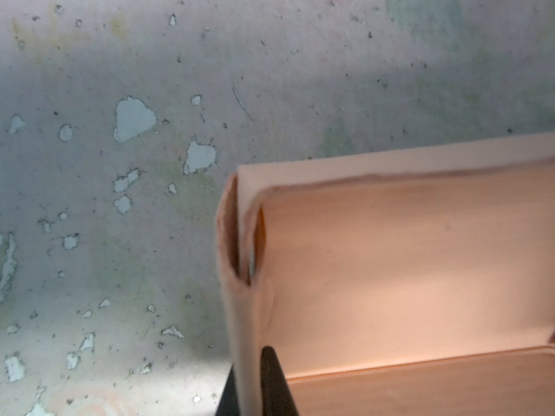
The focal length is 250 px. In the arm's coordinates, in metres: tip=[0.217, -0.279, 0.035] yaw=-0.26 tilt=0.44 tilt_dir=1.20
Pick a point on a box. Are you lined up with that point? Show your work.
Box: at (420, 272)
Spot straight below the gripper: (248, 322)
Offset right in the picture ≈ 0.074 m
Offset up in the picture ≈ 0.026 m
Picture right, in the arm's axes = (cos(yaw), sin(yaw)) = (cos(-0.26), sin(-0.26)) = (0.966, -0.257)
Picture up, in the arm's axes = (-sin(yaw), cos(yaw)) = (0.257, 0.966)
Move = offset right × picture right + offset up × picture up = 0.074 × (0.966, -0.257) + 0.026 × (0.257, 0.966) = (0.078, 0.006) m
Goal = tip + move = (0.217, -0.279) + (0.078, 0.006) = (0.295, -0.273) m
Length of the move = √(0.078² + 0.006²) = 0.078 m
Lined up (within 0.02 m)? 0.078 ≥ 0.02, so no
